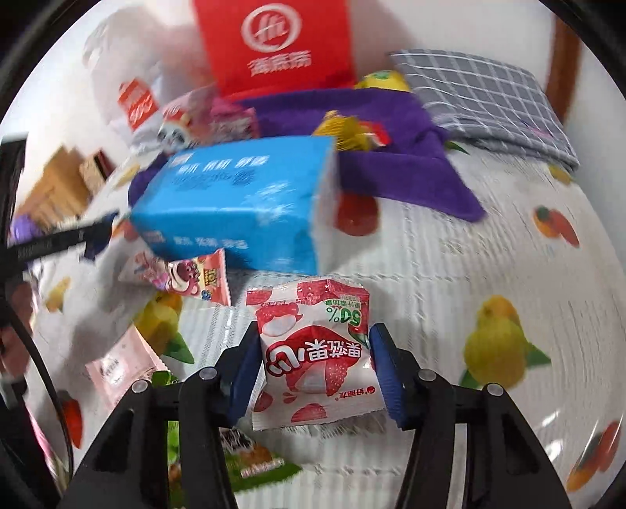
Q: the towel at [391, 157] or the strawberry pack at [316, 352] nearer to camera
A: The strawberry pack.
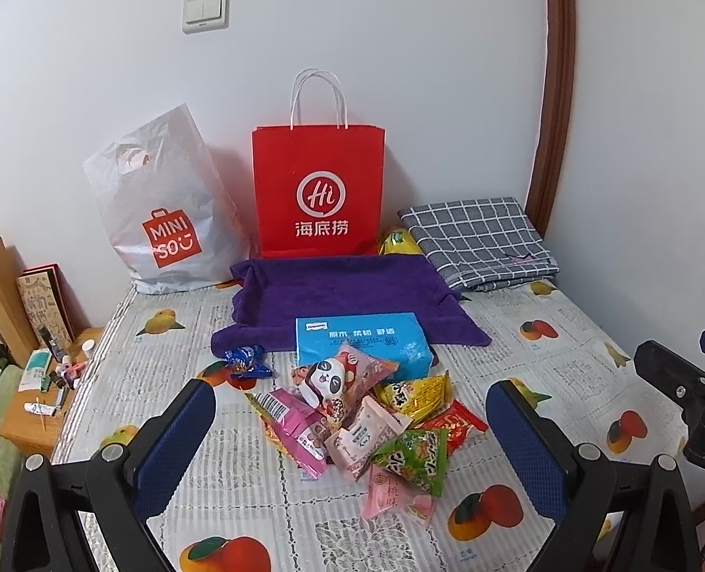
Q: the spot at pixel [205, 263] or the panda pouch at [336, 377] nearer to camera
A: The panda pouch at [336, 377].
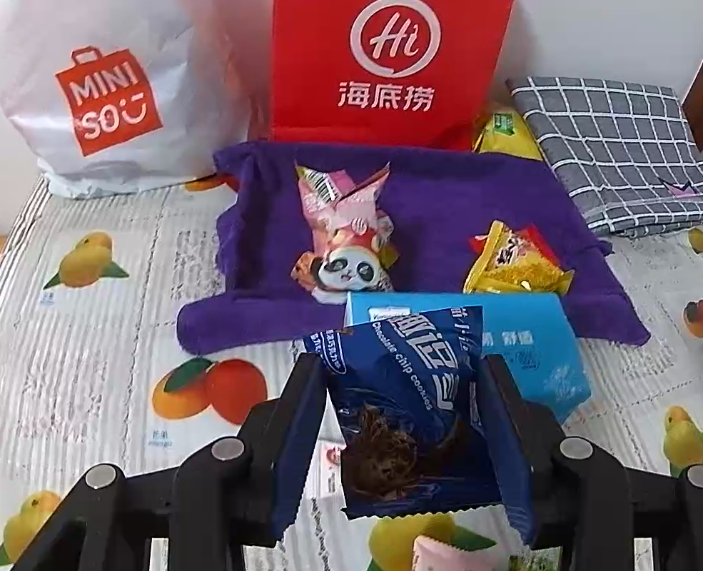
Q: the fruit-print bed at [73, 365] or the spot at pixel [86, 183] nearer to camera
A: The fruit-print bed at [73, 365].
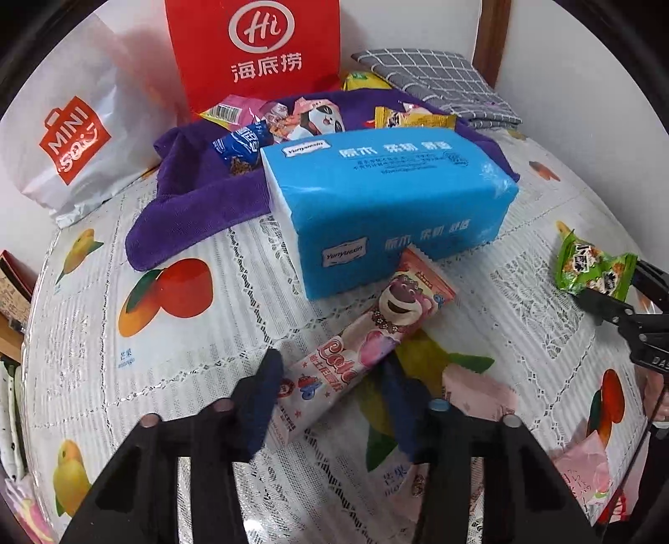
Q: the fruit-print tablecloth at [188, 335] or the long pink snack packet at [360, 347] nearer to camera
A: The long pink snack packet.
